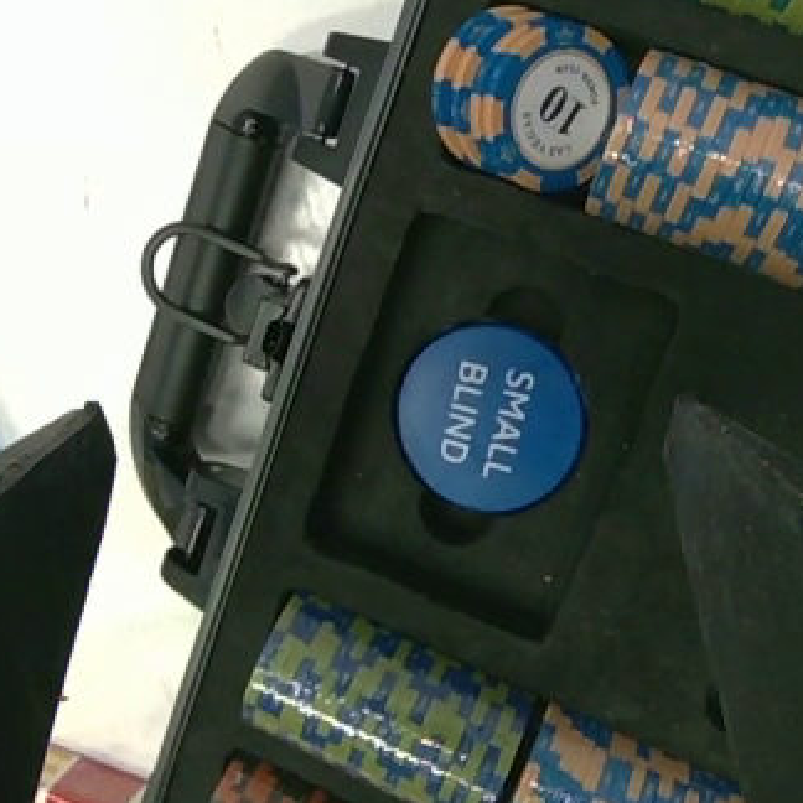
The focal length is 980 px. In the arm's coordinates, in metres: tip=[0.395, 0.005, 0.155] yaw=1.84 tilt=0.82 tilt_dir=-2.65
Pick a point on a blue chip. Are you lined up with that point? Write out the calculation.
Blue chip: pixel (489, 400)
Spot straight below the gripper: (498, 343)
Error right in the image ≈ -0.002 m
Error up in the image ≈ -0.015 m
Image right, in the arm's axes = (cos(yaw), sin(yaw)) = (cos(1.84), sin(1.84)) = (-0.266, 0.964)
Image up, in the arm's axes = (-sin(yaw), cos(yaw)) = (-0.964, -0.266)
Move = error right × image right + error up × image up = -0.002 × (-0.266, 0.964) + (-0.015) × (-0.964, -0.266) = (0.015, 0.002) m
Target = tip + move = (0.395, 0.005) + (0.015, 0.002) = (0.410, 0.007) m
Distance to move = √(0.015² + 0.002²) = 0.015 m
Lined up (within 0.02 m)? 0.015 < 0.02, so yes
